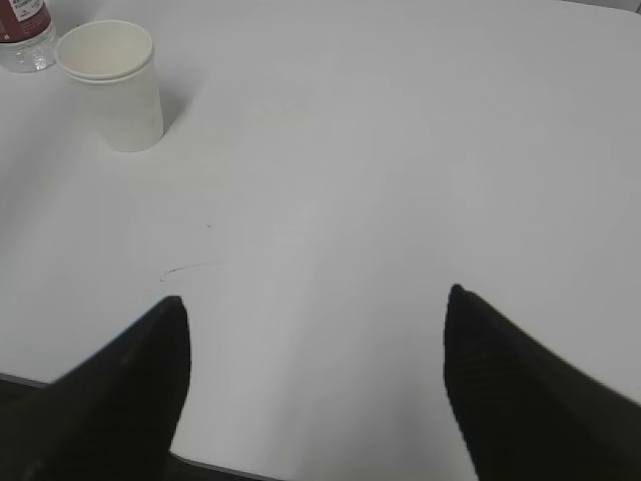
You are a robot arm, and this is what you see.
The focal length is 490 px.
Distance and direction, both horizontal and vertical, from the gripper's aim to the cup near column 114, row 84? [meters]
0.148 metres left, 0.013 metres up

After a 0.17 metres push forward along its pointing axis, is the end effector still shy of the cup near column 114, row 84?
Yep

